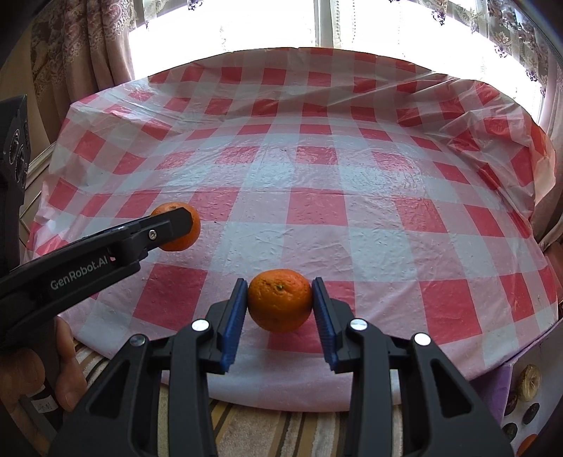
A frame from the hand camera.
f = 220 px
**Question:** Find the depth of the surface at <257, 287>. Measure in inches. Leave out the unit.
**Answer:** 4

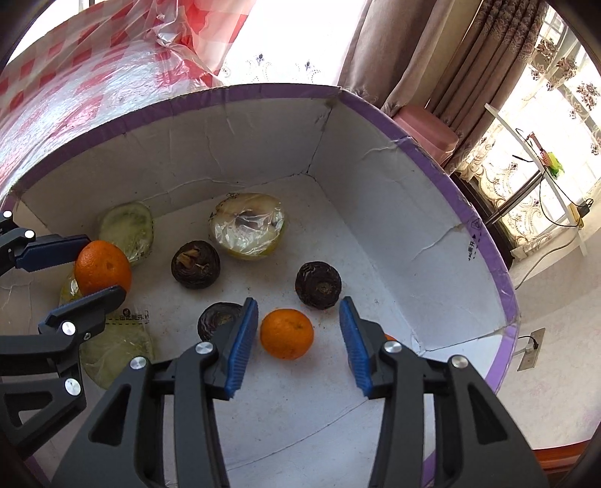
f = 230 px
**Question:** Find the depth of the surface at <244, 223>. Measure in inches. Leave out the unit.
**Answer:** 7

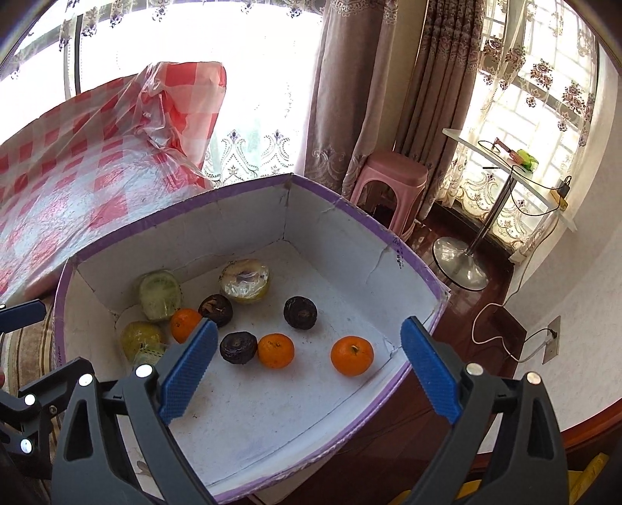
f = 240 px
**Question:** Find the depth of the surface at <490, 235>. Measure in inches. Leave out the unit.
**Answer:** 52

